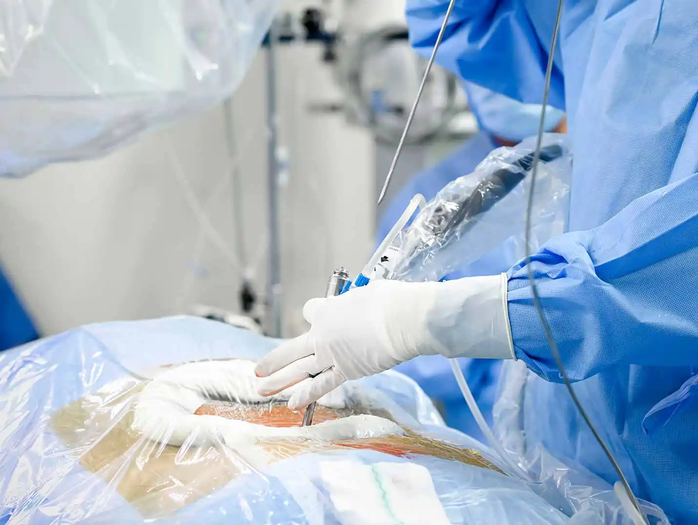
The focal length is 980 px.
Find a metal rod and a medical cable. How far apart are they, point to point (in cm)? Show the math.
Metal rod: at (272, 191), depth ≈ 183.4 cm
Medical cable: at (483, 421), depth ≈ 115.5 cm
Offset in the image plane ≈ 44.3 cm
Depth offset = 183.4 - 115.5 = 67.9 cm
Total distance = sqrt(offset in the image plane^2 + depth offset^2) = sqrt(44.3^2 + 67.9^2) = 81.1 cm
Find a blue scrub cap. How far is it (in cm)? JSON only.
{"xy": [508, 114], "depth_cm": 150.6}
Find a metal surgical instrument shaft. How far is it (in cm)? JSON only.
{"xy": [331, 292], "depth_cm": 104.9}
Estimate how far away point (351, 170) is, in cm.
229.0
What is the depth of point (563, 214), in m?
1.19
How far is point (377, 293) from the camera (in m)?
0.99
